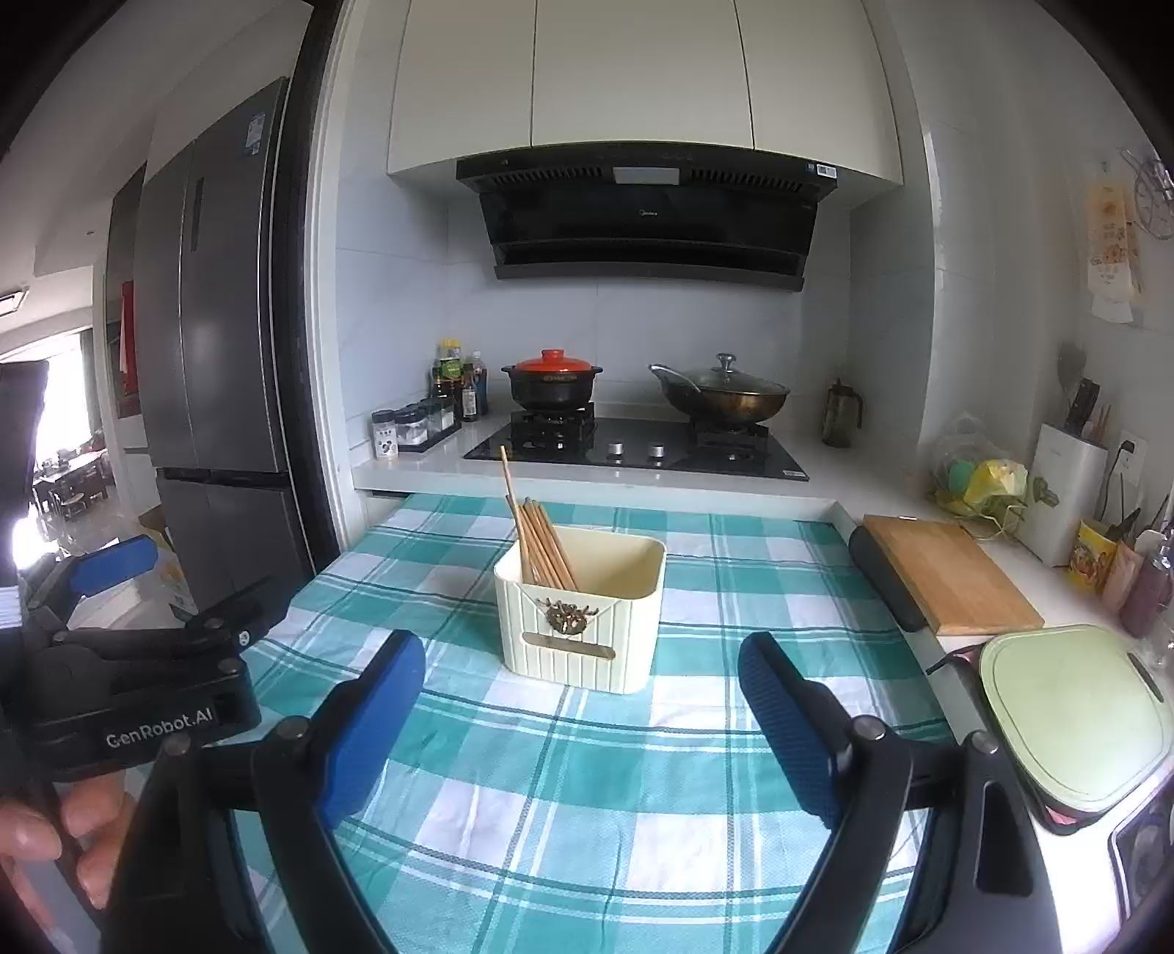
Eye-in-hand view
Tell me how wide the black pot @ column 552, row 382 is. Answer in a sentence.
I'd say 201 millimetres.
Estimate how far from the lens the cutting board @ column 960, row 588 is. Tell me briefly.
Maybe 443 millimetres.
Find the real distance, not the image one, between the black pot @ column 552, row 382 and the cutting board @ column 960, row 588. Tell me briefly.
925 millimetres
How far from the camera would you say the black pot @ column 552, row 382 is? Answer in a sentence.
I'd say 1038 millimetres.
